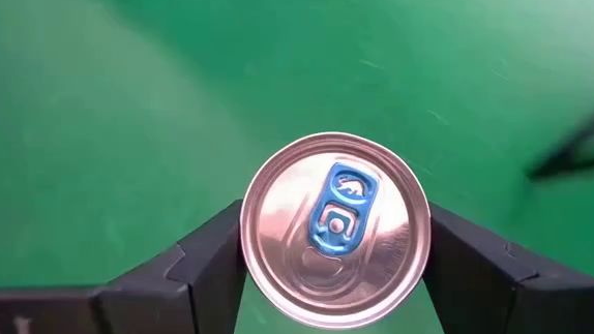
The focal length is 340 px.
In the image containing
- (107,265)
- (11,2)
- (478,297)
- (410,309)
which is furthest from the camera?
(11,2)

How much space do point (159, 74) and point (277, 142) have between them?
0.114 m

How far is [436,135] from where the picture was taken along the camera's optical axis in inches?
8.99

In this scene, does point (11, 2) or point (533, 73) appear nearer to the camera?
point (533, 73)

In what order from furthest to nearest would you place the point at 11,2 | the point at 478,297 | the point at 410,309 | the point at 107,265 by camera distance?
the point at 11,2 → the point at 107,265 → the point at 410,309 → the point at 478,297

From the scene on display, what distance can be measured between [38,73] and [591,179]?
0.428 meters

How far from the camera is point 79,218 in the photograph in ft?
0.846

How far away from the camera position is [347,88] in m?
0.245

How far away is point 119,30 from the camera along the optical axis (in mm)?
284

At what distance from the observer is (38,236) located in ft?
0.853

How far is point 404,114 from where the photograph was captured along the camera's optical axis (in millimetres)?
234

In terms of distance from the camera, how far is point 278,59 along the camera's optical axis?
258 millimetres

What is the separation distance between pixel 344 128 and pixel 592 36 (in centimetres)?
18.8

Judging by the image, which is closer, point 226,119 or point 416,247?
point 416,247

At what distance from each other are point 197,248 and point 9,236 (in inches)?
10.95

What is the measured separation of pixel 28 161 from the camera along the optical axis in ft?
0.895

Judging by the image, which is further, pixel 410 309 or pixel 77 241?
pixel 77 241

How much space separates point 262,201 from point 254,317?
0.156 meters

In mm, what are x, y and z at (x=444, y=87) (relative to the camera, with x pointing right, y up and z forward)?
(106, 57, 233)

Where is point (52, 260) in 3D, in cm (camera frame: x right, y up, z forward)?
(-18.2, -6.9, 25.4)

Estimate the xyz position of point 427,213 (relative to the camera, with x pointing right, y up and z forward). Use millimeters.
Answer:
(36, -13, 90)

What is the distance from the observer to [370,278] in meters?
0.088

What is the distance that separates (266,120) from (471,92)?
148 mm
